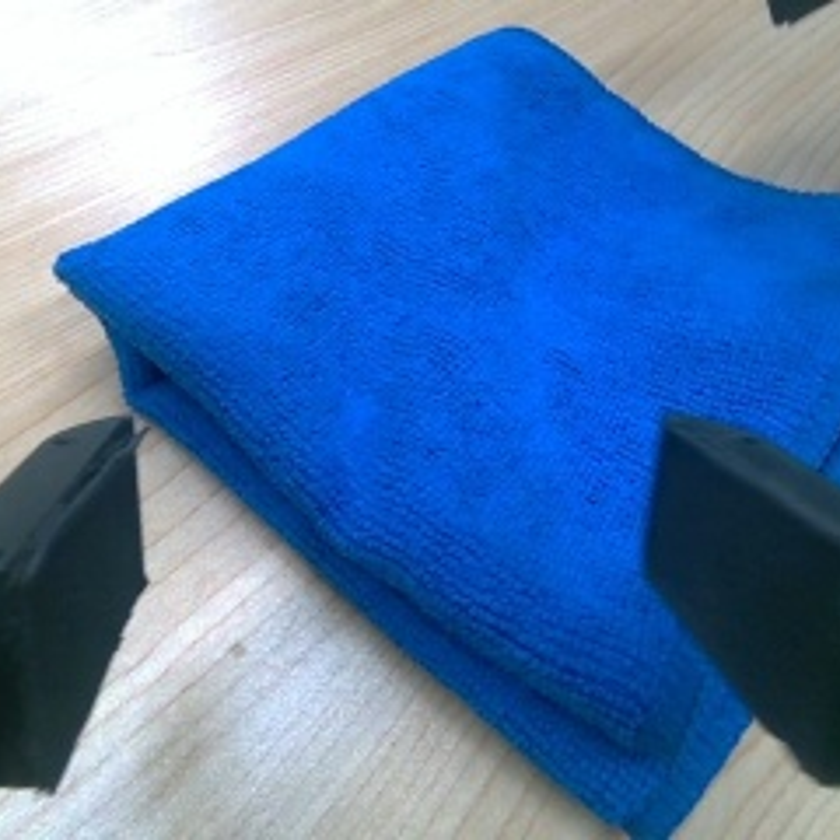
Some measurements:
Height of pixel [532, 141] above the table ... 21 mm
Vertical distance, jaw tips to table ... 38 mm
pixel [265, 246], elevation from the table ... 25 mm
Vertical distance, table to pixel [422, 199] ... 21 mm
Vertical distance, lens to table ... 136 mm
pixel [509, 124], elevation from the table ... 24 mm
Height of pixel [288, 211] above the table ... 24 mm
